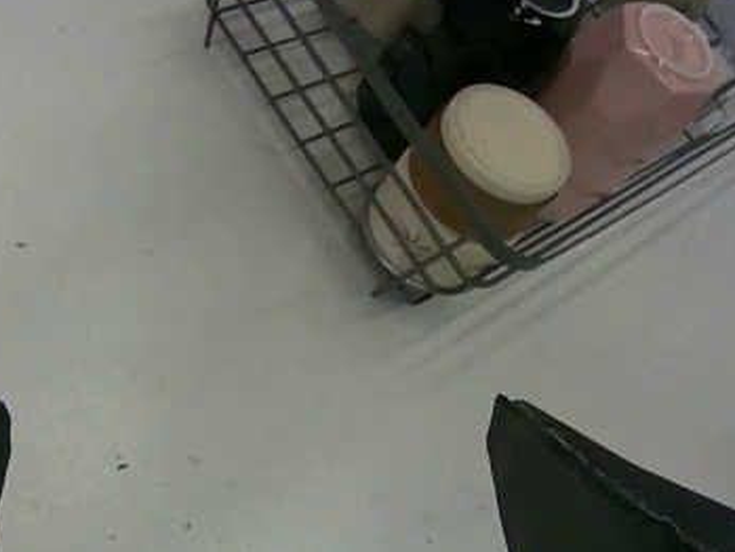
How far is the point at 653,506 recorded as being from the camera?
0.103 metres

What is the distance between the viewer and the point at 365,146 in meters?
0.494

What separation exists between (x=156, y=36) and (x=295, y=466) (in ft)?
0.819

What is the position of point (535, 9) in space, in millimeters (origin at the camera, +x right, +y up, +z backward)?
(77, 123, -393)

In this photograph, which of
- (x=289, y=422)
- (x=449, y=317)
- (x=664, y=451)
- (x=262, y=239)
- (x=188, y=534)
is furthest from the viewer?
(x=664, y=451)

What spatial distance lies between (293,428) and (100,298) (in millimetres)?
112

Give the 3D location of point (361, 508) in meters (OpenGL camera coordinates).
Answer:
(-0.004, -0.112, -0.393)

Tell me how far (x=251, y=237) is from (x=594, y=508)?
335 millimetres

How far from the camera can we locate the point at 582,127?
0.448m

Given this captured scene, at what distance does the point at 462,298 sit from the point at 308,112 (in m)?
0.140

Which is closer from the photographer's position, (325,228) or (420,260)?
(420,260)

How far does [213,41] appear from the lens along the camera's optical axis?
47.5 centimetres

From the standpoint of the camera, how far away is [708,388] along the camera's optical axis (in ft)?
1.792

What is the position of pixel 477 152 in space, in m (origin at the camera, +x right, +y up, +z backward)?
(0.047, 0.054, -0.372)

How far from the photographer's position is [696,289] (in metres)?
0.583

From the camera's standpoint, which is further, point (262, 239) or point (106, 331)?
point (262, 239)

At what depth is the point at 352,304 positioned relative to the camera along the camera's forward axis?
442 mm

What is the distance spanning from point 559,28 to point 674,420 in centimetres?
25.6

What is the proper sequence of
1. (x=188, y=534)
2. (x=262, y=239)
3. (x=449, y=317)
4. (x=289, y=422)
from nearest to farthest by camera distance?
(x=188, y=534) < (x=289, y=422) < (x=262, y=239) < (x=449, y=317)

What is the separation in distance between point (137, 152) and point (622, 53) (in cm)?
24.8

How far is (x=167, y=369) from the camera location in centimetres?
37.6

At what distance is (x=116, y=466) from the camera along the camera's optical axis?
0.346 m

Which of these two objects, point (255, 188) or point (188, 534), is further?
point (255, 188)
